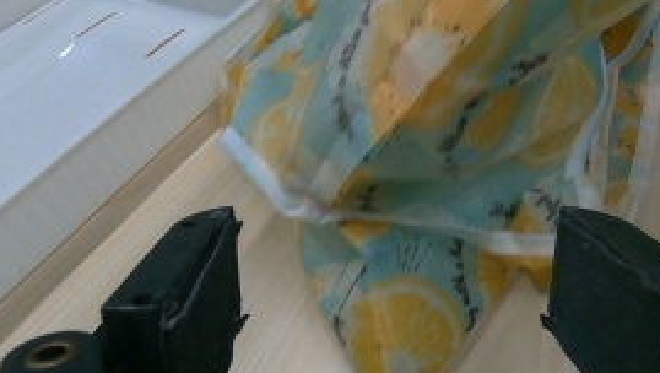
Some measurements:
(1) How far does the camera sit from point column 413, row 155? Report lengths in millimeters.
Solution: 147
(2) Between point column 474, row 273 and point column 413, row 155, how far is it? Report lengths in millimeters.
Solution: 58
(3) Where along the depth axis is point column 109, row 239, counting from the camera? Report lengths in millimeters.
Solution: 236
(4) I'd like the distance from the camera to point column 20, row 207. Report lengths in millimeters.
Solution: 207
(5) Looking at this photo, would you say point column 506, row 1 is nearer to the camera than point column 474, row 273?
Solution: yes
(6) Can you tell me which is farther away, point column 349, row 278 or point column 241, row 94?
Solution: point column 241, row 94
(7) How far is point column 109, row 239 from point column 349, row 278? Report lengths in millimeters.
Solution: 116
